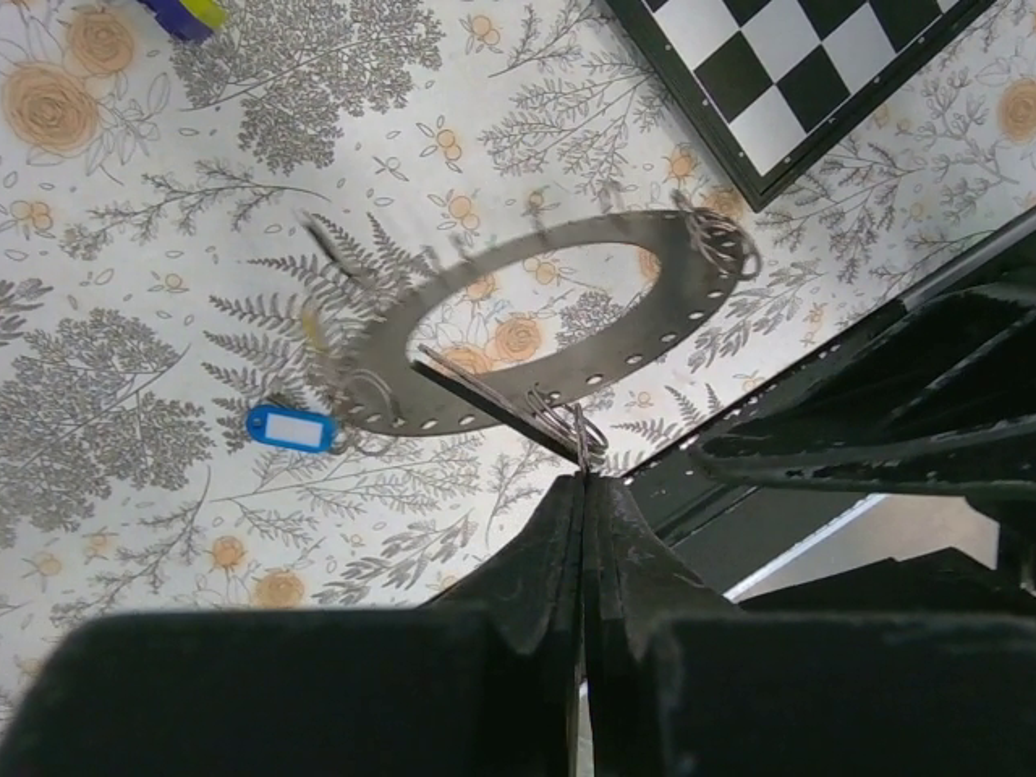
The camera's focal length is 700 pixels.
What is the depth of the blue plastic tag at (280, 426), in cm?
39.0
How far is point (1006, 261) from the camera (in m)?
0.48
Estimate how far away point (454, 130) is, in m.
0.38
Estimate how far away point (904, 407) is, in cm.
14.4
